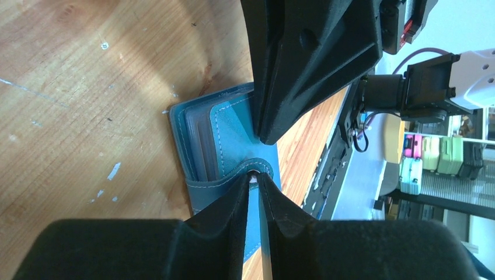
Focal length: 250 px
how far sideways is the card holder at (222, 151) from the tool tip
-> Left 15 mm.
